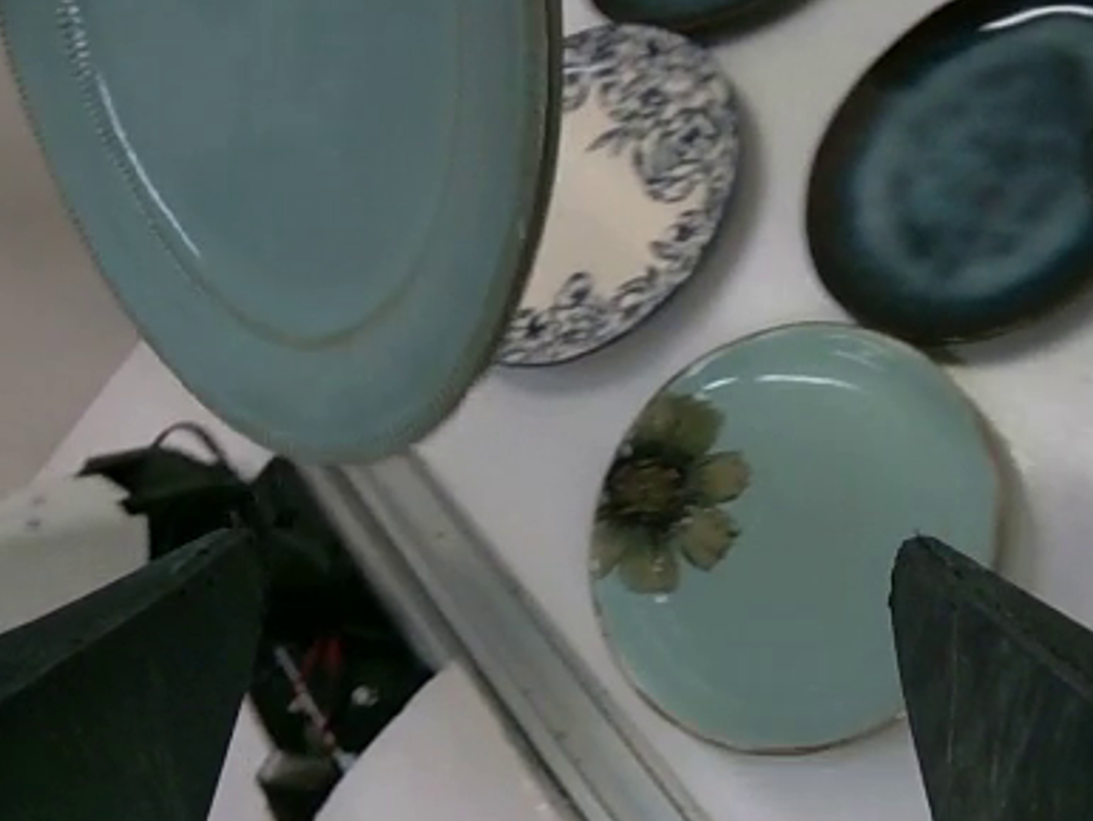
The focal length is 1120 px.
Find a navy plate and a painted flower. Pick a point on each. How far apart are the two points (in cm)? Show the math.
Navy plate: pixel (952, 228), depth ~ 52.0 cm
Painted flower: pixel (662, 492), depth ~ 55.5 cm
Gap across the image ~ 18.4 cm
Depth gap = 55.5 - 52.0 = 3.5 cm
Total distance = sqrt(gap across the image**2 + depth gap**2) = sqrt(18.4**2 + 3.5**2) = 18.7 cm
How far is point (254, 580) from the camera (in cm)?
14.8
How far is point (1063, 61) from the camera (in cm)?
51.6
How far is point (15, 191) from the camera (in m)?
0.72
